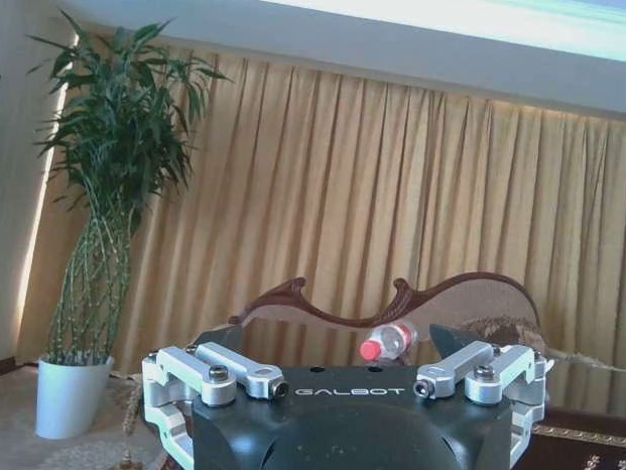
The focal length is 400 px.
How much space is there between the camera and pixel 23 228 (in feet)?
8.367

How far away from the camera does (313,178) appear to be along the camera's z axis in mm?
2762

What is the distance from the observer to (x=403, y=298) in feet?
7.201

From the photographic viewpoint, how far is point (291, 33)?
2288mm

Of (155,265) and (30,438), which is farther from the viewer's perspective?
(155,265)

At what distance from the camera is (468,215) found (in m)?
2.810

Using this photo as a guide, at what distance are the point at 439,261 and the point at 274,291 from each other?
49.73 inches

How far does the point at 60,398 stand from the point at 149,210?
123.9cm

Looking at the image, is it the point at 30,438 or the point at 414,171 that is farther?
the point at 414,171

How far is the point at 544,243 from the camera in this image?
9.155ft

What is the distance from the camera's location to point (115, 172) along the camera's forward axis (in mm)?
1944

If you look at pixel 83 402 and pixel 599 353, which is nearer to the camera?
pixel 83 402

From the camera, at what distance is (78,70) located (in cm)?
235.4

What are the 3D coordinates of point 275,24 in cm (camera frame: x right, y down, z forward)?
(-20.7, -117.4, 222.0)

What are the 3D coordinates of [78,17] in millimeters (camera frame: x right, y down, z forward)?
(-1432, -1326, 2432)

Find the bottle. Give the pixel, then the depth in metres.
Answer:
(389,341), 0.715 metres

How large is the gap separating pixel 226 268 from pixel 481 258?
178.2 centimetres

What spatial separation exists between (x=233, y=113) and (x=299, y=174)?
635 millimetres
